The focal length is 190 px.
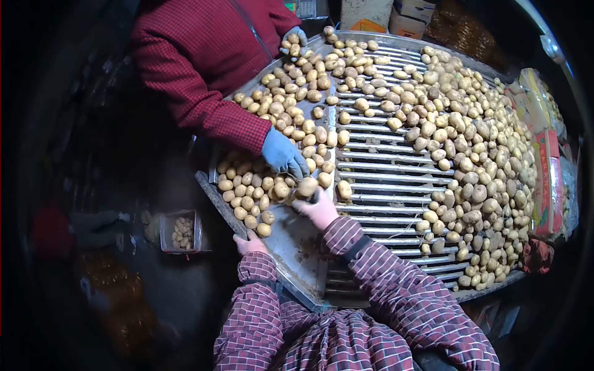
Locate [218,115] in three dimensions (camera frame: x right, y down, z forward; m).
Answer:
(-0.208, -0.163, 0.412)

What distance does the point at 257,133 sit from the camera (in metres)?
0.437

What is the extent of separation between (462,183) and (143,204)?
201.8 cm

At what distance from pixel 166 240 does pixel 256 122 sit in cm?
82.4

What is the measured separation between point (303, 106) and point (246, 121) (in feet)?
0.811

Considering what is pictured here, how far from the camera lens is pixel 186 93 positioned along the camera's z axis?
0.356m

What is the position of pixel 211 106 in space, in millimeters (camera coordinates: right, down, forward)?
(-222, -181, 396)

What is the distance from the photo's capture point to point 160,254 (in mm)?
1351

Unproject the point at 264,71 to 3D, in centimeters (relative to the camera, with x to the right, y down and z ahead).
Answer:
(-14.6, -41.2, 61.8)

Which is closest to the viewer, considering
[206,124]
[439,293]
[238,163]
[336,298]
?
[439,293]

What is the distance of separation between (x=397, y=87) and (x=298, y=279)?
686mm

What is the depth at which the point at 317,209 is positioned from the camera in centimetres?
42.4

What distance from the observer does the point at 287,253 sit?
0.525m

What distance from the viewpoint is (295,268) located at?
1.678 ft

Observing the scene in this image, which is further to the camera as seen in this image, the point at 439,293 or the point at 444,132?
the point at 444,132

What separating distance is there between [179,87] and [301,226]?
489 mm

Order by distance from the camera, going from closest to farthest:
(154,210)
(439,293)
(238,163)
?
(439,293) → (238,163) → (154,210)

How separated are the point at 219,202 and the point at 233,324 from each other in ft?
1.190

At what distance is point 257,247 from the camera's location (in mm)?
453

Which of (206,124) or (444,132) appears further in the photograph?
(444,132)

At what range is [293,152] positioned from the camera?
0.477 m

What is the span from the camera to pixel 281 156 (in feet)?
1.548

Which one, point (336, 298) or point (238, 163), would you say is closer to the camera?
point (336, 298)
